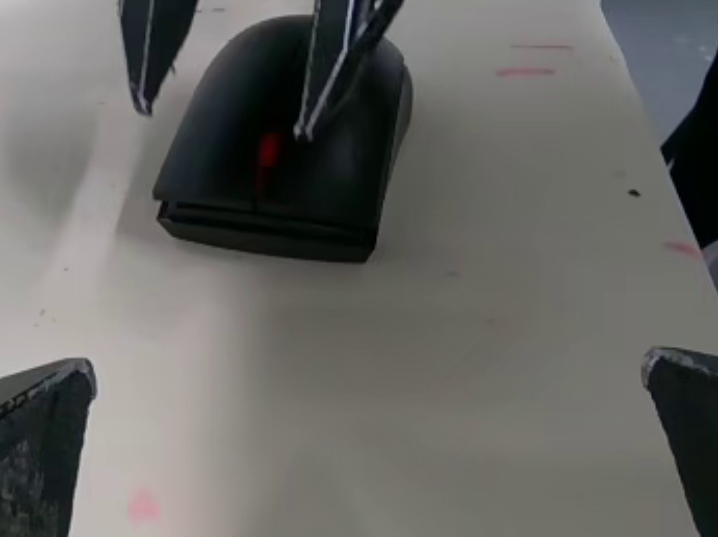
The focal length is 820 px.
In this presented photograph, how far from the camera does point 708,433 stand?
9.2 centimetres

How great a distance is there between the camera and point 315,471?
6.56 inches

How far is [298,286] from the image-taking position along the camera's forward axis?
0.207 m

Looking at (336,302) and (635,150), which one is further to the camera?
(635,150)

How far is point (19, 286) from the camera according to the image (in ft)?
0.663

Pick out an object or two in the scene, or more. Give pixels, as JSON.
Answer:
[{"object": "mouse", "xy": [288, 146]}]

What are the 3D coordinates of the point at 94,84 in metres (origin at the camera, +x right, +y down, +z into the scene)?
(-0.090, -0.063, 0.275)

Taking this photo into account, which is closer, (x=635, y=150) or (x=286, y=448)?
(x=286, y=448)

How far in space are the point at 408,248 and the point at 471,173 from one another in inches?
1.58

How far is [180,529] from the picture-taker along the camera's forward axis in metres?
0.155

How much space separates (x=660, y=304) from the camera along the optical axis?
0.211 m

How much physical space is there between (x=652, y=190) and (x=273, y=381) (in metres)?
0.131

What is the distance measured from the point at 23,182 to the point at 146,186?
0.037m

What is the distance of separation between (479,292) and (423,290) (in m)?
0.014

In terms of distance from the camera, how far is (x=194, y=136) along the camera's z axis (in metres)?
0.209

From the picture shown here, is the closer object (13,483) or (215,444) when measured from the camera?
(13,483)

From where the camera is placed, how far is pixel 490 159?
0.253 meters

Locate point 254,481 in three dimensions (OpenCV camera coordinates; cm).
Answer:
(-2.1, 4.3, 16.4)
